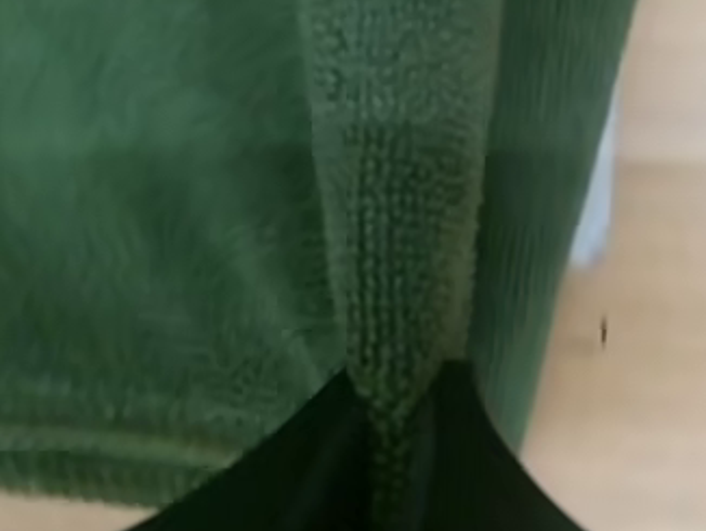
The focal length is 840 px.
distance camera the spot at pixel (139, 159)
(A) 25.3cm (B) 16.4cm
(B) 16.4cm

i need the depth for the spot at pixel (98, 404)
(A) 7.7cm (B) 16.7cm (C) 3.5cm
(B) 16.7cm

Which object, the spot at pixel (72, 514) or the spot at pixel (564, 386), has more distance to the camera?
(A) the spot at pixel (72, 514) (B) the spot at pixel (564, 386)
(A) the spot at pixel (72, 514)

How far does the camera sit from the spot at pixel (3, 313)?
(A) 28.0cm (B) 17.3cm (C) 10.7cm
(B) 17.3cm

Depth of the spot at pixel (3, 254) from the viewer?
(A) 33.2cm (B) 17.3cm
(B) 17.3cm

What is the direct line distance between the spot at pixel (620, 202) and the spot at pixel (3, 313)?
(A) 19.0cm (B) 11.7cm
(B) 11.7cm

